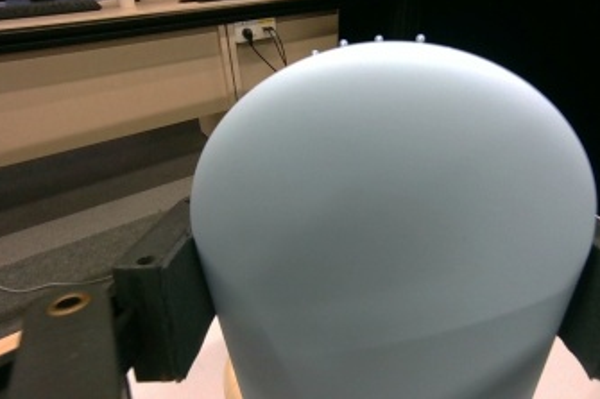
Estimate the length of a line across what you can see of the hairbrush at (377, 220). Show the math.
Real size ≈ 7.7 cm
Opposite edges: (192, 220), (595, 220)
Size in pixels = 595 - 192 = 403 px
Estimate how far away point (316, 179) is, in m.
0.065
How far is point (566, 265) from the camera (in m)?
0.071
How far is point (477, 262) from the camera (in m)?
0.067
